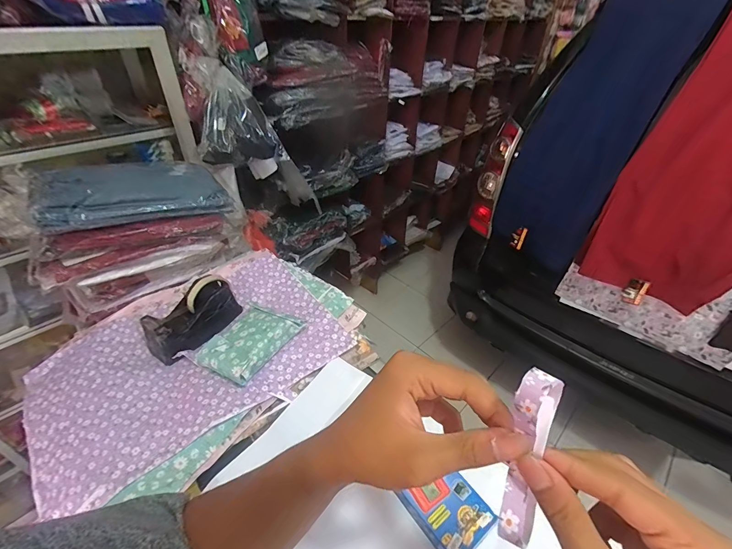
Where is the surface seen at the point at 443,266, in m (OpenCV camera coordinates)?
(0.574, -0.059, 2.543)

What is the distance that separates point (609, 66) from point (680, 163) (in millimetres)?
363

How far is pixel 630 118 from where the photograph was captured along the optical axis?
0.965 meters

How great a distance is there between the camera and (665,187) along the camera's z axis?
919 millimetres

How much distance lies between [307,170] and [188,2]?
0.573 meters

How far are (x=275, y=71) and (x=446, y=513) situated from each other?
48.53 inches

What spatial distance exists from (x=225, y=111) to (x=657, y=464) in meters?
2.174

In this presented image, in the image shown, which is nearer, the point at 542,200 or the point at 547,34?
the point at 542,200

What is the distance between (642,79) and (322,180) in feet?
3.507

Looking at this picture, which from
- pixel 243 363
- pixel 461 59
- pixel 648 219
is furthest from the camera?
pixel 461 59

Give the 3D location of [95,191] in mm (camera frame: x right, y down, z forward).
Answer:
(-491, -151, 625)

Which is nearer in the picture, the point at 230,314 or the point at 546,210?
the point at 230,314

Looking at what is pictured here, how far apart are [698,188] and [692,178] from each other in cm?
2.9

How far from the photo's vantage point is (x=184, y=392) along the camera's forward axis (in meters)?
0.540

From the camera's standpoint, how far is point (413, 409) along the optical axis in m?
0.225

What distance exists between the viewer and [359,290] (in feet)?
7.005

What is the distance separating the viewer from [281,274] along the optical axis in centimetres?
74.6

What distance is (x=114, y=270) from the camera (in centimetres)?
63.6

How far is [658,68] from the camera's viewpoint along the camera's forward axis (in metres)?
0.965

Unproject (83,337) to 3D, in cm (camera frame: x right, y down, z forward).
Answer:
(-50.1, 11.2, 61.0)

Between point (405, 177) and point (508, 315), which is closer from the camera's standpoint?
point (508, 315)

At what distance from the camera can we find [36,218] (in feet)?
1.853

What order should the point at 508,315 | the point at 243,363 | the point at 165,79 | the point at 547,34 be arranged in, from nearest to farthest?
the point at 243,363
the point at 165,79
the point at 508,315
the point at 547,34
